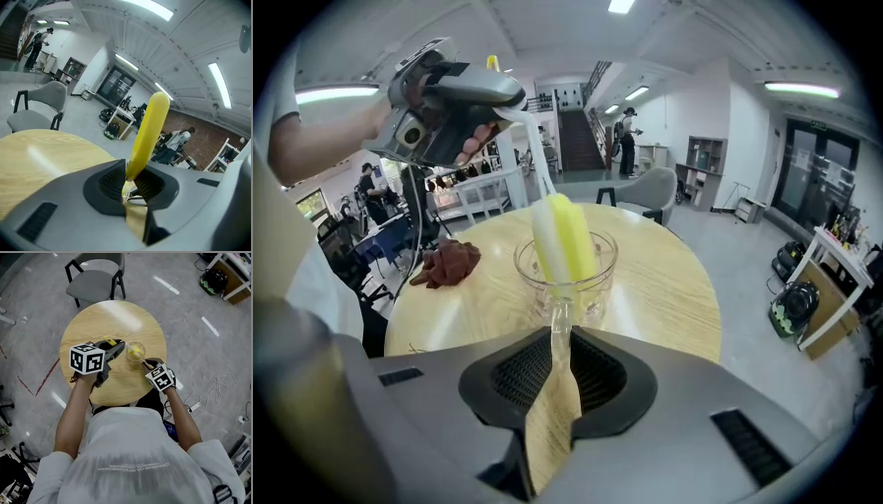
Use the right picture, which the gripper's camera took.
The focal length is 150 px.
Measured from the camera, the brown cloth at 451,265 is 22.4 cm away.
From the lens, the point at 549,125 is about 339.8 cm away.
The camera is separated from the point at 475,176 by 209.0 cm.
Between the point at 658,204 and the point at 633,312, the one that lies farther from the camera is the point at 658,204.
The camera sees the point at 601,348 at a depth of 7.1 cm.
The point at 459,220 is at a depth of 263.7 cm.
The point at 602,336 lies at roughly 8.5 cm from the camera.
